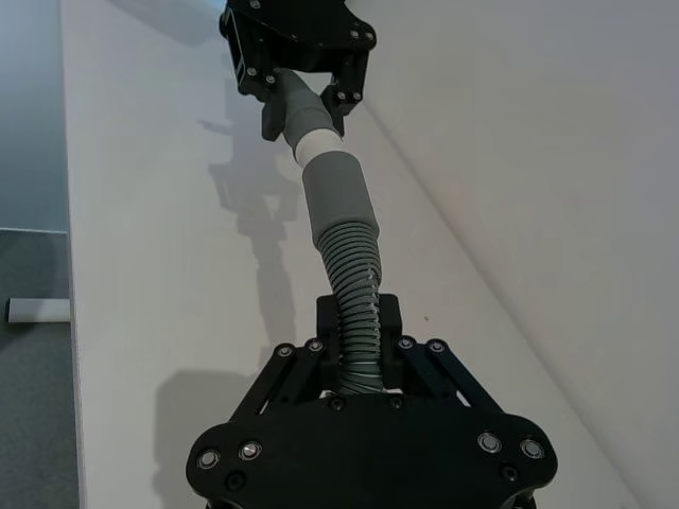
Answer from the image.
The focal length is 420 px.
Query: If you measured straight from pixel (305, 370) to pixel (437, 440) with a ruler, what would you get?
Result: About 0.054 m.
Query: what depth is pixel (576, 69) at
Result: 0.458 m or so.
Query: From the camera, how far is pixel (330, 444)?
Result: I'd estimate 0.105 m.
